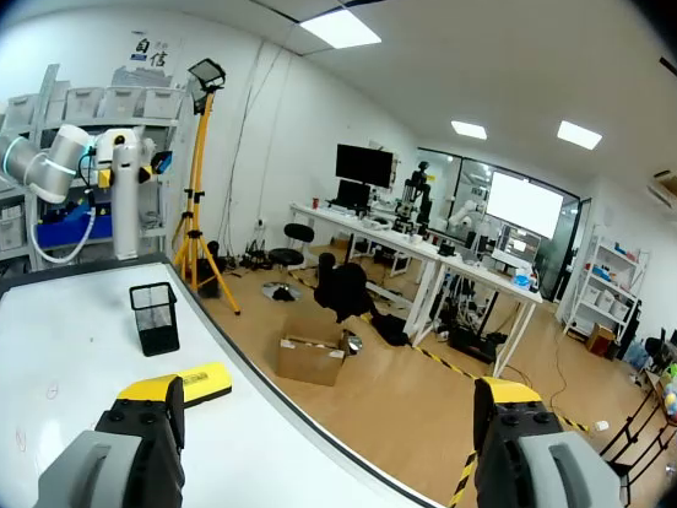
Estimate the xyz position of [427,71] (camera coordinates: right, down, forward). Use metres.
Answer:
(1.099, -2.241, 2.455)

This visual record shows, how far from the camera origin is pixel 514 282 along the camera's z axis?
144.1cm

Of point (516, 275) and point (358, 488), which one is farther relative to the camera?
point (516, 275)

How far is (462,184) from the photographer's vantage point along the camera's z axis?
5160mm

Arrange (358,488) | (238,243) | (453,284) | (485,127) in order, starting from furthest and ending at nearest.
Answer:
(485,127) > (238,243) > (453,284) > (358,488)

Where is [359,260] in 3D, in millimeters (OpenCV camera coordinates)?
(322, 100, 3880)

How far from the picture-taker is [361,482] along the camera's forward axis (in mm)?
217

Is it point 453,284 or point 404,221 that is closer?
point 453,284

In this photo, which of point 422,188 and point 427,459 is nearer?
point 427,459

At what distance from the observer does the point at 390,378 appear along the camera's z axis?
1497 millimetres

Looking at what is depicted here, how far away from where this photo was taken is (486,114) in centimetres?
301.7

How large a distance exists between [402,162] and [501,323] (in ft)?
12.429

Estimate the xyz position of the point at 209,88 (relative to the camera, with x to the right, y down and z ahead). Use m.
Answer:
(-0.865, -1.150, 1.345)

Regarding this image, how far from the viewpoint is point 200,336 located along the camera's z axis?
414mm

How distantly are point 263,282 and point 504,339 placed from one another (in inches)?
100.83

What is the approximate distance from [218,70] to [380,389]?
223.8cm

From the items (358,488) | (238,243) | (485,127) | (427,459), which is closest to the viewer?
(358,488)

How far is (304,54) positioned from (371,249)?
311.1 cm

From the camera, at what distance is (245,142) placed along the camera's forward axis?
2551mm

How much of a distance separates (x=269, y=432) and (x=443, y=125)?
518.1 cm

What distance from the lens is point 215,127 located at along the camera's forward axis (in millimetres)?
2204

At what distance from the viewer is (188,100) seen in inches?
70.32

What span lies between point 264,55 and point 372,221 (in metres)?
2.307
